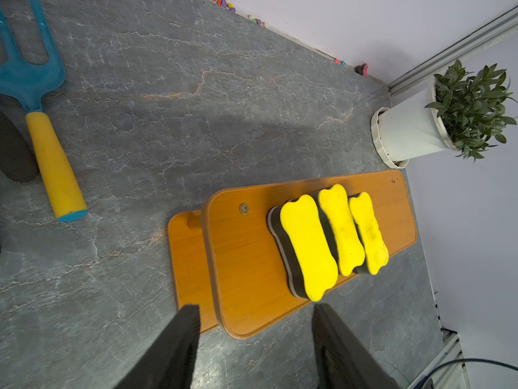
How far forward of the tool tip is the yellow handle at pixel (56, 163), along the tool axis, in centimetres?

13.3 centimetres

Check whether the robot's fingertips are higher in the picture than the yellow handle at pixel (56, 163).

no

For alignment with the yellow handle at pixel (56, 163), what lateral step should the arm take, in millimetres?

185 millimetres to the left

